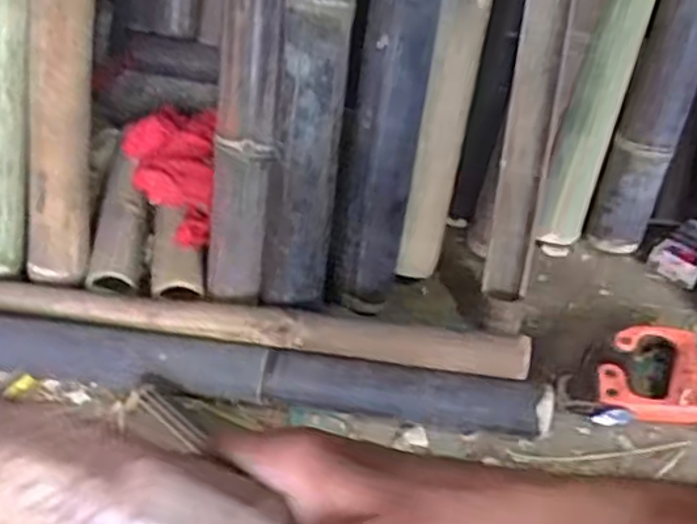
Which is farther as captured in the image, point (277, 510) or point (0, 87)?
point (0, 87)

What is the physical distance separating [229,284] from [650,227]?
0.517 m

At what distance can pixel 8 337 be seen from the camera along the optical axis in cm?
79.7

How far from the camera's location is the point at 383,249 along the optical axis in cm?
85.8

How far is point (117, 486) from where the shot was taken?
12.26 inches

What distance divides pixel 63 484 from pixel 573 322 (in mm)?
678

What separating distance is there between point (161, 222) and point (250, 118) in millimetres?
198

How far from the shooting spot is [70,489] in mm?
307

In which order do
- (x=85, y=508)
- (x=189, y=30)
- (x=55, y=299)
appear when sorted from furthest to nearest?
(x=189, y=30)
(x=55, y=299)
(x=85, y=508)

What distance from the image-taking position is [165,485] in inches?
12.49

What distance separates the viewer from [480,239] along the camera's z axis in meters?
0.954

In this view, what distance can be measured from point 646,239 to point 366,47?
0.434 meters

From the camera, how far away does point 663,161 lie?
908 mm

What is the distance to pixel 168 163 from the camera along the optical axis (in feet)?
3.039

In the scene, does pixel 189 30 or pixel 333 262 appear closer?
pixel 333 262

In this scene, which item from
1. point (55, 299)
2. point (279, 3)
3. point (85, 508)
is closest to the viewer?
point (85, 508)

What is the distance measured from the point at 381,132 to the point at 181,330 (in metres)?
0.280

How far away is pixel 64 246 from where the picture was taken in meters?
0.858

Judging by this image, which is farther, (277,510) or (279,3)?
(279,3)

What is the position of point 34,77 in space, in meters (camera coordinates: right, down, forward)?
(-0.311, -0.181, 0.811)

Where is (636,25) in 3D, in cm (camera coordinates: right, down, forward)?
(29.8, -24.4, 85.5)

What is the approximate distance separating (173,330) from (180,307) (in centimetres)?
2.8

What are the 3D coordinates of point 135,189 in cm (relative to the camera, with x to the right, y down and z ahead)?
(-24.5, -8.3, 93.1)
